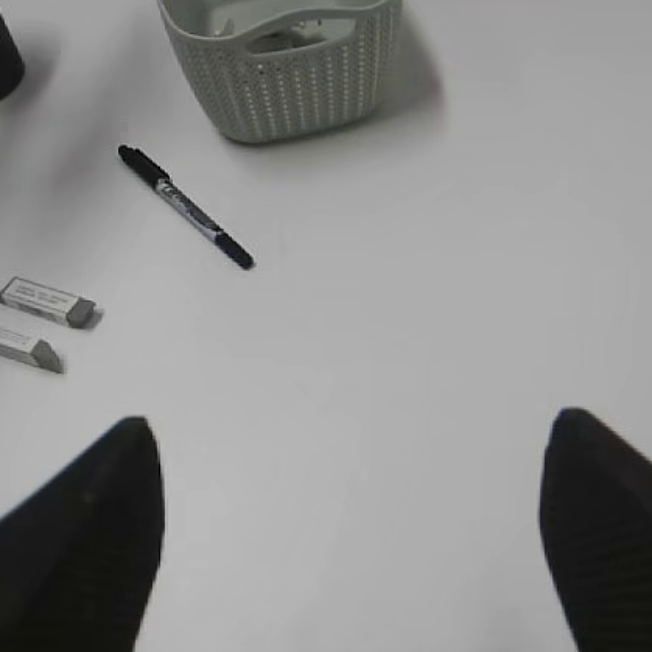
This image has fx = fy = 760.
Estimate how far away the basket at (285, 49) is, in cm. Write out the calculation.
True span ~ 13.9 cm
Edges: (176, 55), (396, 55)
Span in pixels = 396 - 176 = 220 px
Depth = focal length * true span / span in pixels = 760 * 13.9 / 220 = 48.0 cm
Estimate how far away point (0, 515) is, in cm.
36.5
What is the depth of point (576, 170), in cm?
48.5
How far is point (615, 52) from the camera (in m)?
0.555
